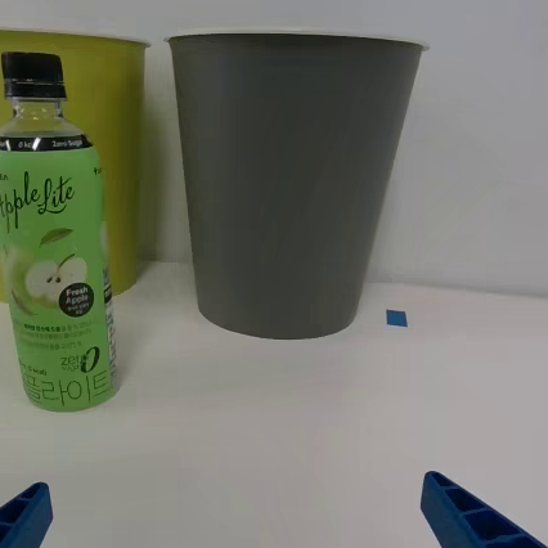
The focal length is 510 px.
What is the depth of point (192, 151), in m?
0.397
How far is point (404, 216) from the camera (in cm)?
55.4
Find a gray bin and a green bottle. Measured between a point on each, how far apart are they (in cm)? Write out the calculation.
Gray bin: at (287, 171), depth ≈ 36.7 cm
Green bottle: at (45, 188), depth ≈ 26.5 cm
Offset across the image ≈ 14.5 cm
Depth offset = 36.7 - 26.5 = 10.2 cm
Distance = √(offset across the image² + depth offset²) = √(14.5² + 10.2²) = 17.7 cm
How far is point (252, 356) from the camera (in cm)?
41.2
